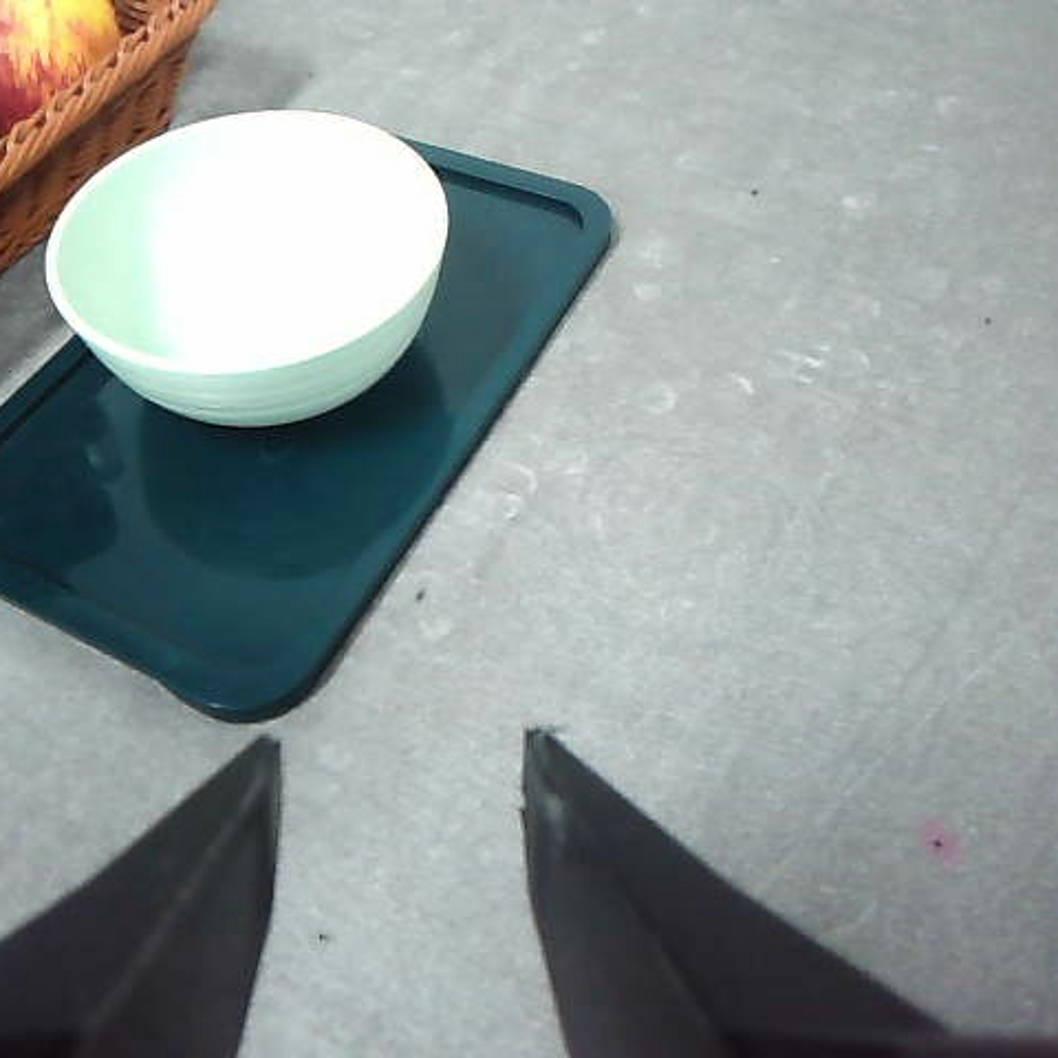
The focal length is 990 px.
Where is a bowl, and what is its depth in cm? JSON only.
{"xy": [243, 265], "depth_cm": 38.5}
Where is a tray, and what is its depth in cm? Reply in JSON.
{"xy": [219, 556], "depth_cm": 32.9}
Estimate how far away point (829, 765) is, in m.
0.279
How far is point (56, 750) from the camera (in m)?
0.297
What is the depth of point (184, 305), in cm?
37.7
